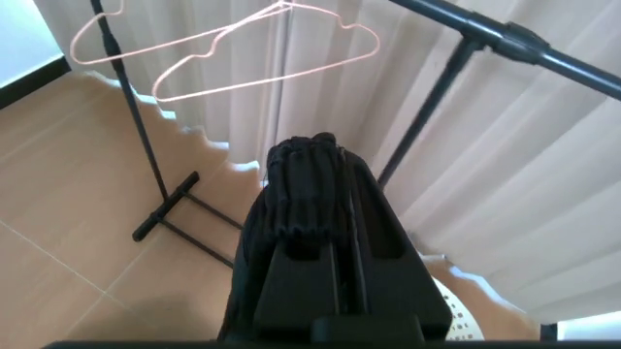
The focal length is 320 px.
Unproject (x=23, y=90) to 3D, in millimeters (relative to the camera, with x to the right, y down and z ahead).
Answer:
(-1475, -435, 1608)

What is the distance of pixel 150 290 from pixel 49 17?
138.7 centimetres

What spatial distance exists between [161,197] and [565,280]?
1.70 m

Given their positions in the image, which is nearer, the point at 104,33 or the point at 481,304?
the point at 104,33

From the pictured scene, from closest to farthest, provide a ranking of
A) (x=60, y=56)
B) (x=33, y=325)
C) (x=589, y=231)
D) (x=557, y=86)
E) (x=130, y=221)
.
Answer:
(x=557, y=86) < (x=589, y=231) < (x=33, y=325) < (x=130, y=221) < (x=60, y=56)

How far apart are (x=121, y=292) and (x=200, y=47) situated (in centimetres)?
99.7

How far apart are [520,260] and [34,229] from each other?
1967 mm

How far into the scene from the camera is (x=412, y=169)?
3.886 ft

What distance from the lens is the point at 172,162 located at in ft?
5.21

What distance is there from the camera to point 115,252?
4.264ft

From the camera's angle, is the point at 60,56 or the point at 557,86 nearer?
the point at 557,86

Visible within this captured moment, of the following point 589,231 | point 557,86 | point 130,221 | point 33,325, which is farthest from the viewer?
point 130,221

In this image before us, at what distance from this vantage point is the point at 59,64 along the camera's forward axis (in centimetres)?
170.6

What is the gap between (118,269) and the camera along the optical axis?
1269 mm

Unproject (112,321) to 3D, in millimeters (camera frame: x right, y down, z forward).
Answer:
(-737, 547, 1163)

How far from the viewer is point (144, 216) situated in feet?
4.61

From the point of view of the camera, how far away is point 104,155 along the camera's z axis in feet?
5.07

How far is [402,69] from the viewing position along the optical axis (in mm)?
899

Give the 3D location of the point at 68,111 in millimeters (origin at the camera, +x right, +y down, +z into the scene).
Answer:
(-1277, -333, 1651)

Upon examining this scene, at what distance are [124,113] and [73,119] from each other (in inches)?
9.56

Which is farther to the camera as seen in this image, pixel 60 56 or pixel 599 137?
pixel 60 56

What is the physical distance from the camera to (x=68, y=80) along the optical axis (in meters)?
1.76

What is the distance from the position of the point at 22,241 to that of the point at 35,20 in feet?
3.46
